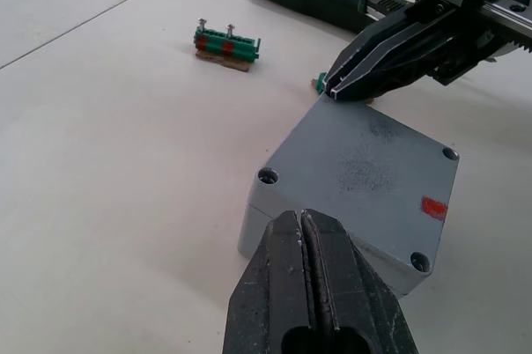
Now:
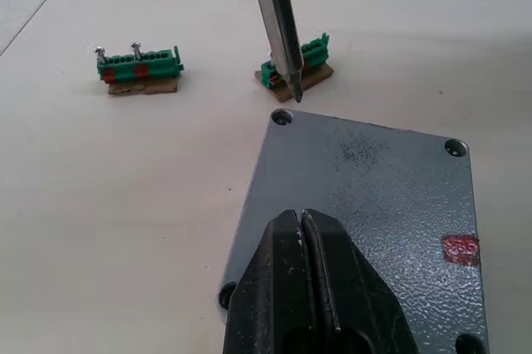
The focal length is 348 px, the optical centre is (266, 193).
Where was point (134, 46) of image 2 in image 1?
[230, 26]
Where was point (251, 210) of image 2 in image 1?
[291, 141]
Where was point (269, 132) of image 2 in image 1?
[318, 103]
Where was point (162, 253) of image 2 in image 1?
[202, 172]
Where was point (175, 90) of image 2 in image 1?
[246, 70]
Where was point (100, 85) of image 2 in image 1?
[191, 47]
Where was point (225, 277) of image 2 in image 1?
[266, 160]
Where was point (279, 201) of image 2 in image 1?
[311, 143]
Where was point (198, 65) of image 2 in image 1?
[270, 60]
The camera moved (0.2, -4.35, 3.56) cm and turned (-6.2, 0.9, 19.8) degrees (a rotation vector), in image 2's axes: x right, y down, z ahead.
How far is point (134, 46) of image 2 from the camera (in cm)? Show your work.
Match in image 1: (230, 26)
Lens distortion: small
Without the rotation = (230, 26) rotated by (6.2, -0.9, -19.8) degrees = (158, 2)
Disparity in y = 2 - 46 = -44 px
Pixels from centre = 2 - 193 = -191 px
Depth = (focal length * move down - pixels from centre * move ahead) / disparity = (348 * (-4.35) - (-191) * 3.56) / (-44) = (-1513.8 - (-679.96)) / (-44) = -833.84 / (-44) = 19.0 cm
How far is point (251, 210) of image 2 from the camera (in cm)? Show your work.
Match in image 1: (291, 141)
Lens distortion: small
Without the rotation = (291, 141) rotated by (6.2, -0.9, -19.8) degrees = (260, 98)
Disparity in y = 98 - 210 = -112 px
Pixels from centre = 98 - 193 = -95 px
Depth = (focal length * move down - pixels from centre * move ahead) / disparity = (348 * (-4.35) - (-95) * 3.56) / (-112) = (-1513.8 - (-338.2)) / (-112) = -1175.6 / (-112) = 10.5 cm
